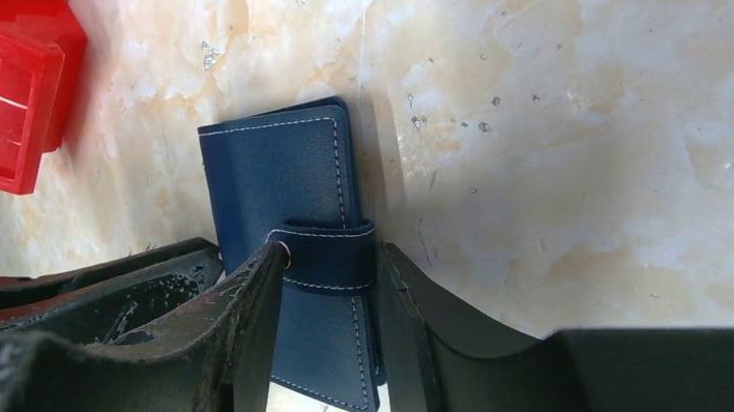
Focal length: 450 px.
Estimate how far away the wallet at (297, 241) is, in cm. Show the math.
Actual size ≈ 10.7 cm
Edges: (268, 113), (335, 406)
Apparent size = sqrt((335 - 268)^2 + (406 - 113)^2) = 301 px
Distance = focal length * actual size / apparent size = 450 * 10.7 / 301 = 16.0 cm
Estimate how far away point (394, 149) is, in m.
0.142
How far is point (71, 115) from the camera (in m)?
0.286
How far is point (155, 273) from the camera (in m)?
0.179
